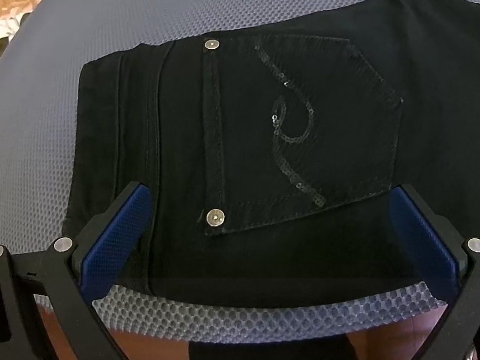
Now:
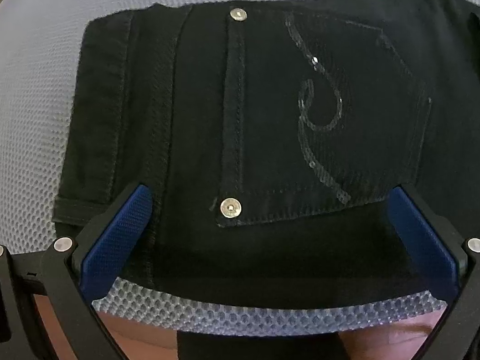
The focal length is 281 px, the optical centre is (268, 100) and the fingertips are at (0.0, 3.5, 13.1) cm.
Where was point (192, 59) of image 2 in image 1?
[174, 91]
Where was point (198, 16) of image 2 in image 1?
[178, 51]
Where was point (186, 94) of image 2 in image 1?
[171, 122]
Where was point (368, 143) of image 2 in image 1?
[341, 149]
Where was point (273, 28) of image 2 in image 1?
[244, 54]
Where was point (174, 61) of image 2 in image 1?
[158, 94]
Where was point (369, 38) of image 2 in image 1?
[337, 49]
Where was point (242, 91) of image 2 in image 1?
[219, 115]
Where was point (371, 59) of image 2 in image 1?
[340, 70]
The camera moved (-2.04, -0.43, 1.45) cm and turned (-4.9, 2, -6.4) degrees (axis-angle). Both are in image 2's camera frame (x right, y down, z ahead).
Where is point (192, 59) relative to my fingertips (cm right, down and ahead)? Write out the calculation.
In image 1: (174, 91)
Lens distortion: small
Corrected for the turn = (174, 91) rotated by (4.9, -2, 6.4) degrees = (165, 55)
Parallax in x = 165 − 192 = -27 px
Pixels from centre = 165 − 268 = -103 px
Depth = (focal length × move right − pixels from centre × move ahead) / parallax = (281 × (-2.04) − (-103) × 1.45) / (-27) = (-573.24 − (-149.35)) / (-27) = -423.89 / (-27) = 15.7 cm
Right of the camera ≈ -4.4 cm
Down from the camera ≈ -2.4 cm
Offset = (right, down, depth) − fingertips = (-4.4, -2.4, 15.7) − (0.0, 3.5, 13.1) = (-4.4, -5.9, 2.6) cm
Would closing now pinch that exact spot? no
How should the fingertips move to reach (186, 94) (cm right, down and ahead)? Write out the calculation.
In image 1: (171, 122)
Lens distortion: too large to triangulate
Depth by eye ≈ 14.3 cm
Right of the camera = (x − centre x) × depth / focal length = (186 − 268) × 14.3 / 281 = -4.2 cm
Down from the camera = (y − centre y) × depth / focal length = (94 − 100) × 14.3 / 281 = -0.3 cm
Offset = (right, down, depth) − fingertips = (-4.2, -0.3, 14.3) − (0.0, 3.5, 13.1) = (-4.2, -3.8, 1.2) cm
Would closing now pinch that exact spot? no
